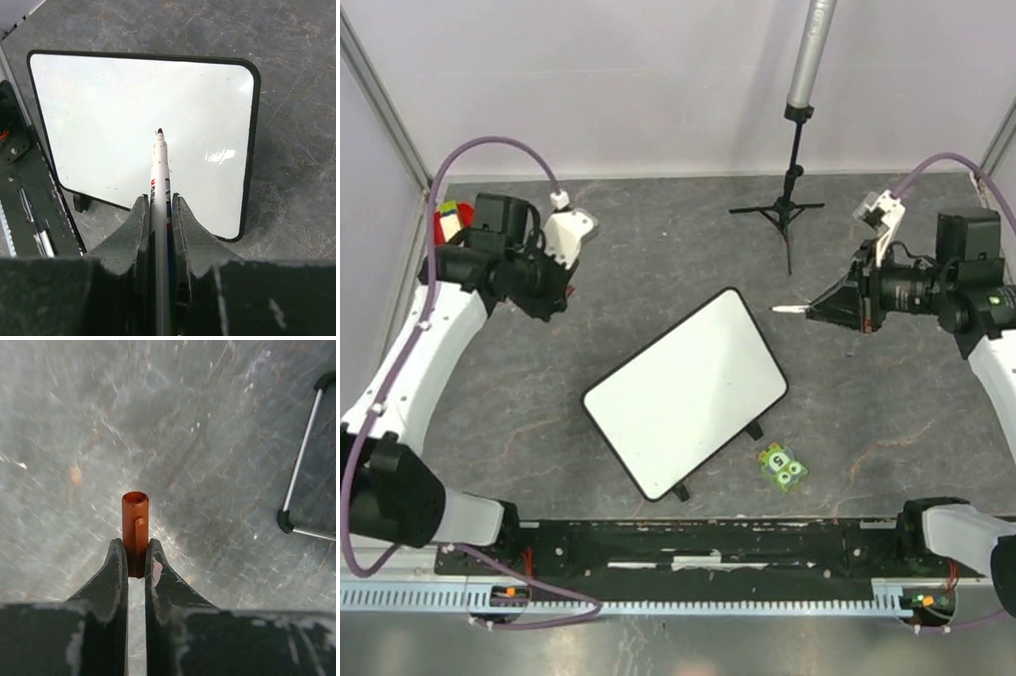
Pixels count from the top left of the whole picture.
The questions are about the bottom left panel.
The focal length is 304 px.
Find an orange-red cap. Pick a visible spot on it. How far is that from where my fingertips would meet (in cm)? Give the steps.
Where the fingertips would meet: at (138, 547), depth ≈ 14.9 cm
Orange-red cap: at (135, 518), depth ≈ 12.1 cm
Forward = object depth - fingertip depth = 12.1 - 14.9 = -2.8 cm
Right of the fingertips ≈ -0.1 cm
Down from the fingertips ≈ -1.5 cm
Straight-line distance = sqrt(forward^2 + right^2 + down^2) = sqrt((-2.8)^2 + (-0.1)^2 + (-1.5)^2) = 3.2 cm
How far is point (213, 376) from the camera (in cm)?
28.6
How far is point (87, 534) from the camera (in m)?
0.33
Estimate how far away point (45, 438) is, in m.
0.31
